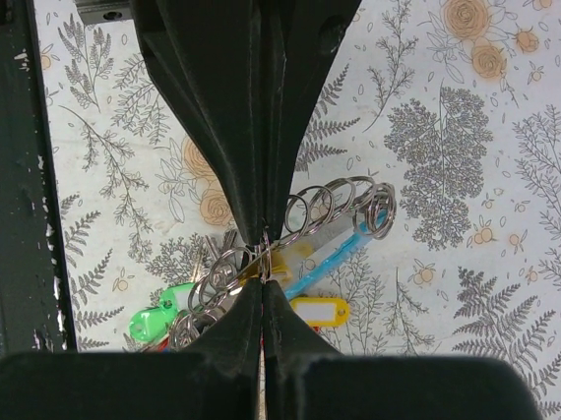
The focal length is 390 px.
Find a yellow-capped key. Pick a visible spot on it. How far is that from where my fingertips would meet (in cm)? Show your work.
Where the fingertips would meet: pixel (263, 288), depth: about 14.9 cm
Yellow-capped key: pixel (319, 312), depth: about 27.5 cm
Ahead = object depth - fingertip depth = 27.5 - 14.9 = 12.6 cm
Right of the fingertips: about 3.9 cm
Down from the fingertips: about 3.3 cm
Total distance = sqrt(ahead^2 + right^2 + down^2) = sqrt(12.6^2 + 3.9^2 + 3.3^2) = 13.6 cm
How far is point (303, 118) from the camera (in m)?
0.110
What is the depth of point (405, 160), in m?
0.300
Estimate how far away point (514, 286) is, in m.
0.305
